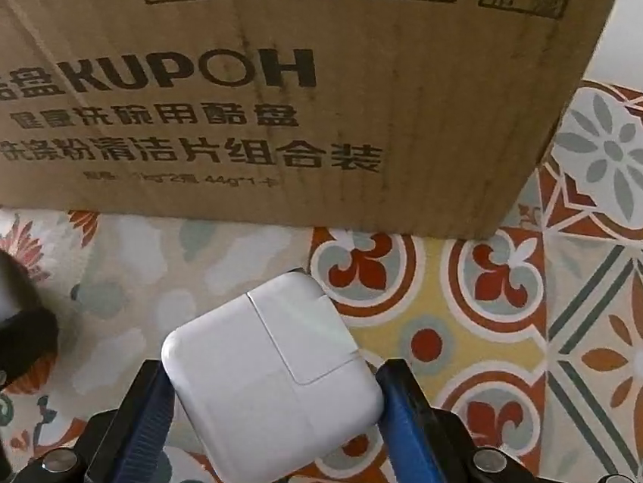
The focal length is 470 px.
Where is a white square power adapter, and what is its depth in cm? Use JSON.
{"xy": [273, 381], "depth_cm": 10.1}
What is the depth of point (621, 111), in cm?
18.0
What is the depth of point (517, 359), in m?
0.143
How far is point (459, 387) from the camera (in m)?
0.142
